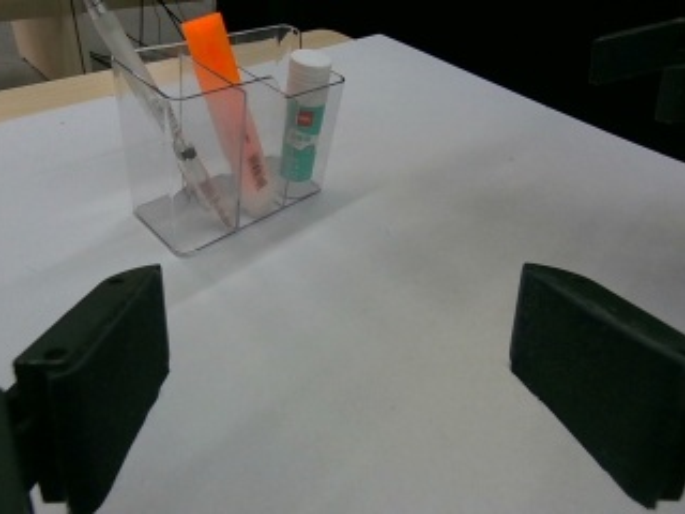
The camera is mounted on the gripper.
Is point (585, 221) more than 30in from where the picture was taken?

No.

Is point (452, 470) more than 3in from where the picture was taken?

Yes.

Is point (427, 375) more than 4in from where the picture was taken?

Yes.

